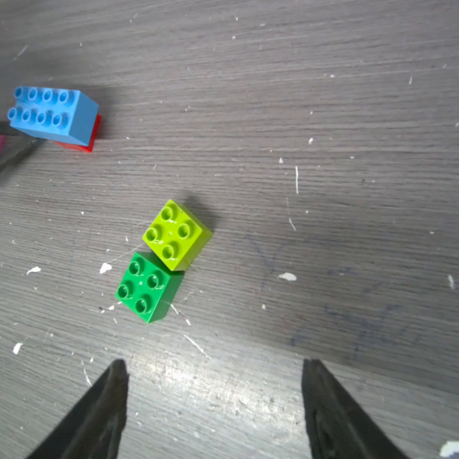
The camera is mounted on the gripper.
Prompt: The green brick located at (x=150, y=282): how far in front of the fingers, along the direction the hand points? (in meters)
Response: 0.075 meters

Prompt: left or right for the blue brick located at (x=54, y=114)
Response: left

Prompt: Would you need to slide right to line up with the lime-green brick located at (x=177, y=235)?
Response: no

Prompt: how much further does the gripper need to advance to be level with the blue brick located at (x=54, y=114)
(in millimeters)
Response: 140 millimeters

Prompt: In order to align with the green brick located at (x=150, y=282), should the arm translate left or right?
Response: left

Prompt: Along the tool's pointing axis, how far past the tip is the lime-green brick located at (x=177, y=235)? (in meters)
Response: 0.083 meters

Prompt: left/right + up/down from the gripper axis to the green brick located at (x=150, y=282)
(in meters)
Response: 0.048 meters to the left, 0.025 meters down

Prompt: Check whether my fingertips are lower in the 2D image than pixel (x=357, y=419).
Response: no

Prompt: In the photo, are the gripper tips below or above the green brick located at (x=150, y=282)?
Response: below

